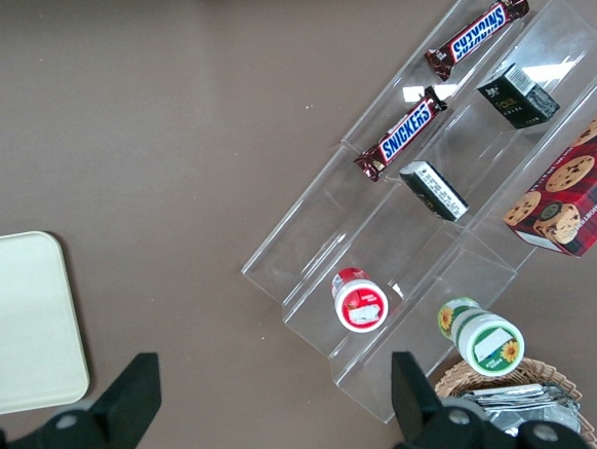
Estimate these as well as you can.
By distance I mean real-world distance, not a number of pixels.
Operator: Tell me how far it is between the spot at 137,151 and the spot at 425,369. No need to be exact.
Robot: 0.49 metres
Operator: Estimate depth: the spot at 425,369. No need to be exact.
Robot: 0.52 metres
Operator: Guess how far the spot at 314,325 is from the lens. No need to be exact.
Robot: 0.58 metres
